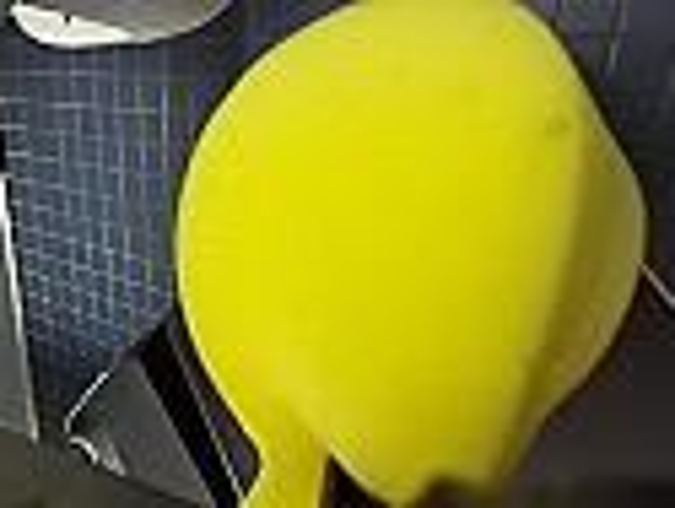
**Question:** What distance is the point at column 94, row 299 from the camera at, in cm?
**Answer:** 91.2 cm or so.

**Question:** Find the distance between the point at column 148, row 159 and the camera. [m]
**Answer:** It's about 0.758 m away.

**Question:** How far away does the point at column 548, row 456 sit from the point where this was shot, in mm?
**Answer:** I'd estimate 302 mm.

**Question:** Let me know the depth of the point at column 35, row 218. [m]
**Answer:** Looks like 0.933 m.

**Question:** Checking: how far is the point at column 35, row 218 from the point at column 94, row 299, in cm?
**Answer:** 22.0 cm or so.

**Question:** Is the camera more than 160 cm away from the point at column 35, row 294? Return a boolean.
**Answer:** False

